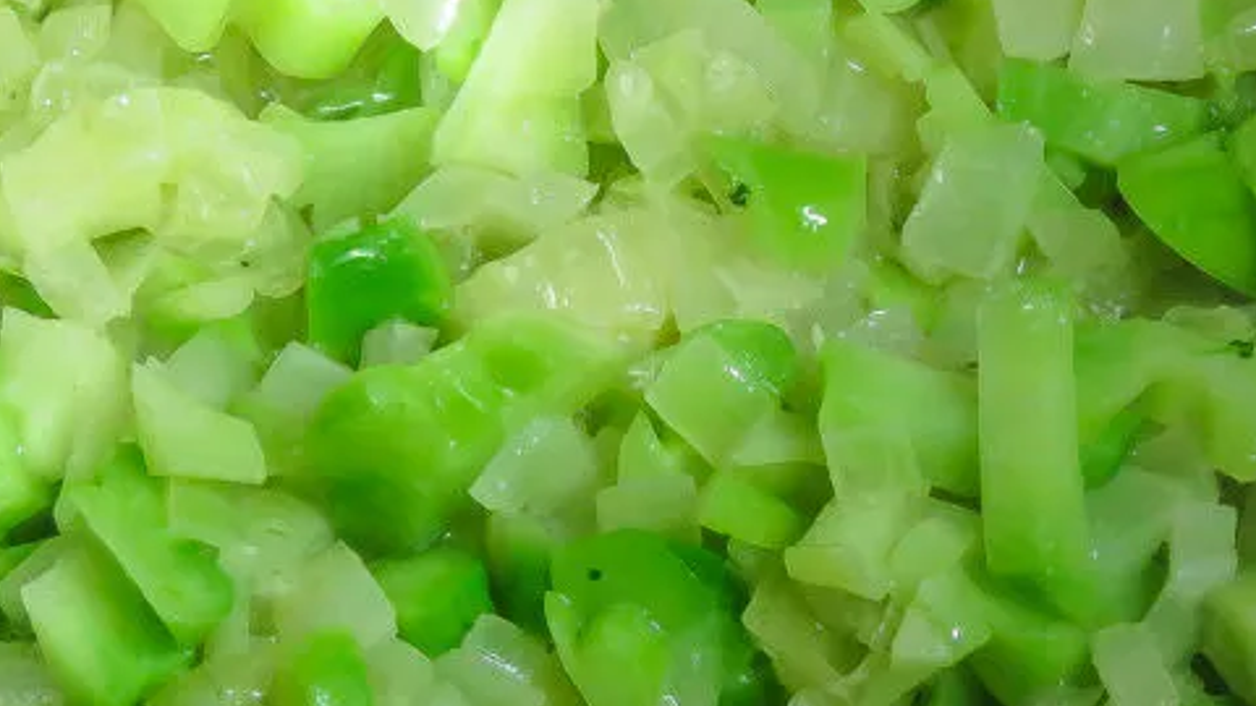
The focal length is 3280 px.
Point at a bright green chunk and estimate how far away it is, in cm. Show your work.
Location: (1032, 443)
Edge pixels: (1021, 278), (1042, 597)
Size in the image = √((1042 − 1021)² + (597 − 278)²) = 320 px
Actual size ≈ 2.4 cm
Depth = focal length × actual size / size in the image = 3280 × 2.4 / 320 = 24.6 cm
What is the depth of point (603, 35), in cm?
26.7
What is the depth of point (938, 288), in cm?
26.2
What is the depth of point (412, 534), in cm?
24.9
